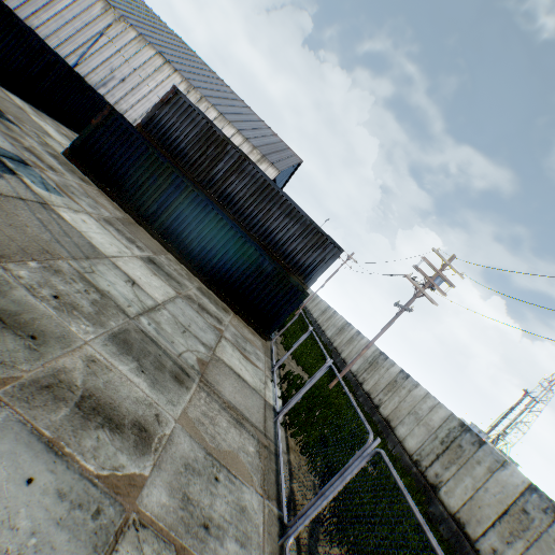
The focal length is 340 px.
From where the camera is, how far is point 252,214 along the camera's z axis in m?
18.2

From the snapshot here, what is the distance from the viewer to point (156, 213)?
15521 millimetres

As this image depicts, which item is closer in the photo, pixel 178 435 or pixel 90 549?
pixel 90 549

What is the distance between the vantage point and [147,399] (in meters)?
5.72

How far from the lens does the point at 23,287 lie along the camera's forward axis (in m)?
5.58

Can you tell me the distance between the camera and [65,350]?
5.15 m

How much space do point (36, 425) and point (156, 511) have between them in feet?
5.54

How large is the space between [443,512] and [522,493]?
3012mm

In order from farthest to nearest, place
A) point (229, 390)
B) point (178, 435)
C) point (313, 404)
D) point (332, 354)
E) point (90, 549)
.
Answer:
point (332, 354) → point (313, 404) → point (229, 390) → point (178, 435) → point (90, 549)

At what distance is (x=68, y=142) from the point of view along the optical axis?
1846 cm

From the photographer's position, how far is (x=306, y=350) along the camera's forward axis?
73.3 feet

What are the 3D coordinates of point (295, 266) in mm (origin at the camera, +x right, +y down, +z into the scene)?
(980, -609, 18433)

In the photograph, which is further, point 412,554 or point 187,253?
point 187,253

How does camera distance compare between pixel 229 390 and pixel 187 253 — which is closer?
pixel 229 390

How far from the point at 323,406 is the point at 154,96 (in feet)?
134

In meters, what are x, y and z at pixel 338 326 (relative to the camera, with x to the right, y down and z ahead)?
(6.89, 5.49, 38.62)

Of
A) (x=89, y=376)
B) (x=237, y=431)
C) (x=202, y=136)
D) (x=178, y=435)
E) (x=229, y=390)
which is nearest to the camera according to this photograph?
(x=89, y=376)

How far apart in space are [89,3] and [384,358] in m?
50.5

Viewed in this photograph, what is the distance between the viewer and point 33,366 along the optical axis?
4463 mm

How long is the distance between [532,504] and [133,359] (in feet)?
42.9

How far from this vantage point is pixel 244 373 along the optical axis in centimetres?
1033

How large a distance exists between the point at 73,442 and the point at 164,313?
5.40 metres

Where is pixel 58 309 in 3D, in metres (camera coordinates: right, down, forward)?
(-3.66, 0.53, 5.84)
